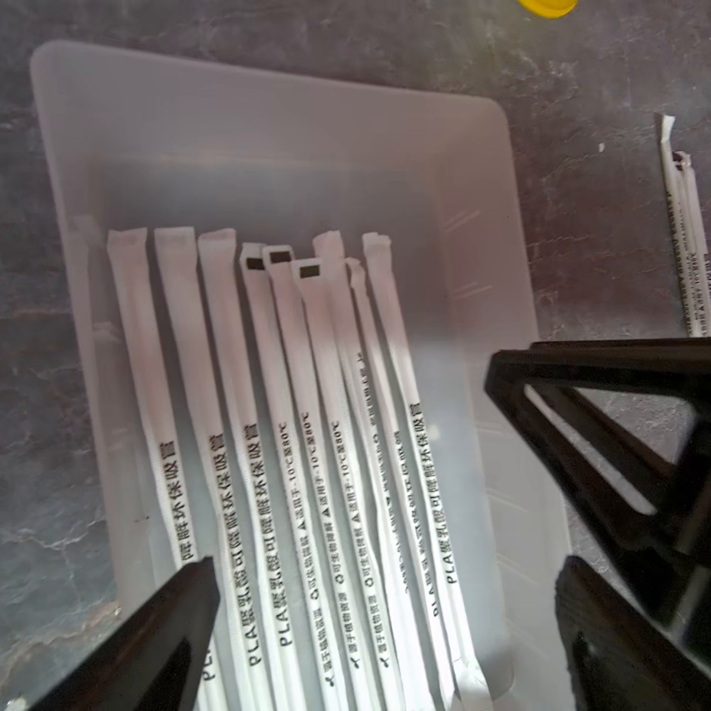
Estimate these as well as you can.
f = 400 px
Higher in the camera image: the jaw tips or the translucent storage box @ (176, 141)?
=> The translucent storage box @ (176, 141).
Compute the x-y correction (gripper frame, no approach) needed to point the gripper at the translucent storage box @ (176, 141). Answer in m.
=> 0.089 metres to the left; 0.086 metres up.
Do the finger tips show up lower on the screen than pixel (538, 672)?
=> No.
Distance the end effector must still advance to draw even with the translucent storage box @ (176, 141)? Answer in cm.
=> 13.0 centimetres.
